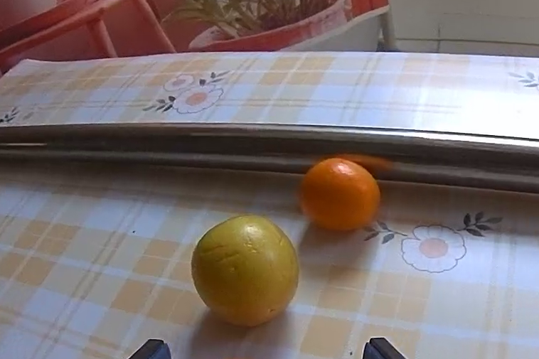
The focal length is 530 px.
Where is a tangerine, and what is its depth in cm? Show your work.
Location: (339, 194)
Edges: (299, 194), (380, 194)
Size in pixels = 380 - 299 = 81 px
Real size ~ 3.9 cm
Distance from the camera = focal length * real size / size in pixels = 530 * 3.9 / 81 = 25.5 cm
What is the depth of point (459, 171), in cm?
25.3
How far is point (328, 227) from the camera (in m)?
0.257
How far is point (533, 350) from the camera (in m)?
0.194
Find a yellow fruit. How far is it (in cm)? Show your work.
Location: (244, 265)
Edges: (213, 227), (279, 313)
Size in pixels = sqrt((279 - 213)**2 + (313 - 227)**2) = 108 px
Real size ~ 4.5 cm
Distance from the camera = focal length * real size / size in pixels = 530 * 4.5 / 108 = 22.1 cm
